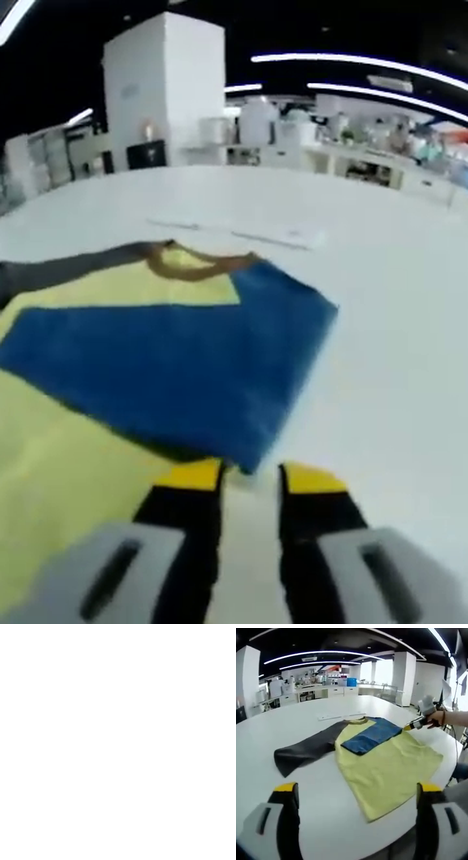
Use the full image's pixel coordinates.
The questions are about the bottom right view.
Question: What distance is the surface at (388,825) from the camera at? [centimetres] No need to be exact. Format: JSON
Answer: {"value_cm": 15}

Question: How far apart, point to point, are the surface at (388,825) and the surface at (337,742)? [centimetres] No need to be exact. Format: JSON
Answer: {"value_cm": 30}

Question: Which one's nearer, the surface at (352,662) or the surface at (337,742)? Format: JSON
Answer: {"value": "surface at (337,742)"}

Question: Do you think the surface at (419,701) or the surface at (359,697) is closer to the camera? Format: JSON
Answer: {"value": "surface at (419,701)"}

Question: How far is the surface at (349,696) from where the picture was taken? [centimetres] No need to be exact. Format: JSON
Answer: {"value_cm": 107}

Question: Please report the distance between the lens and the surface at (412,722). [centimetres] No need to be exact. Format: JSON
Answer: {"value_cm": 39}

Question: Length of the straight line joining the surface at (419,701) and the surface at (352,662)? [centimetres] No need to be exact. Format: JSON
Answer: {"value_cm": 763}

